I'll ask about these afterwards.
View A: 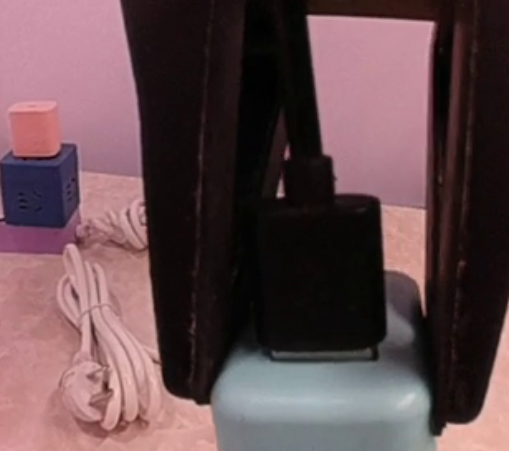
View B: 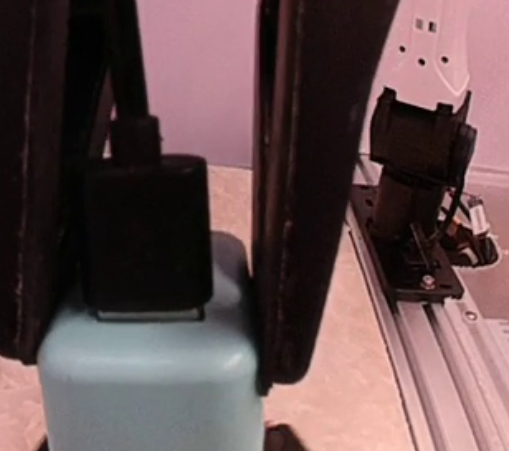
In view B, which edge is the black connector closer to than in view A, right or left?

Left.

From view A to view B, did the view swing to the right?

Yes.

